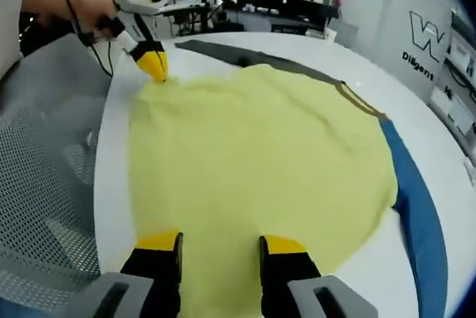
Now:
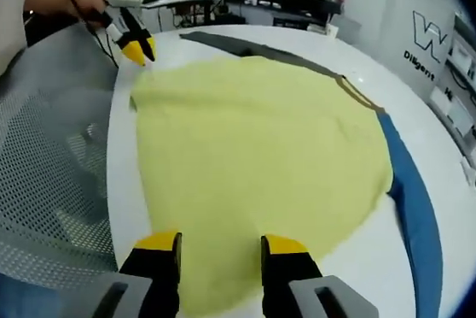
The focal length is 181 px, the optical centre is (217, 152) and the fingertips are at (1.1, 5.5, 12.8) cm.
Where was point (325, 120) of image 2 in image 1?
[326, 128]
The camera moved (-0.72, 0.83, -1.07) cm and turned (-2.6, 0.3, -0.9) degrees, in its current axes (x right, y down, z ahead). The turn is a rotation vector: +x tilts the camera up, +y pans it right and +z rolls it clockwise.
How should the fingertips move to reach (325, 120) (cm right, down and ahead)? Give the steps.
Match in image 1: (326, 128)
Lens distortion: too large to triangulate
Depth: about 21.5 cm
Right of the camera: about 14.9 cm
Down from the camera: about -4.4 cm
From the fingertips = (right, down, depth) - fingertips = (14.9, -4.4, 21.5) - (1.1, 5.5, 12.8) = (13.8, -9.9, 8.7) cm
Between the fingers? no
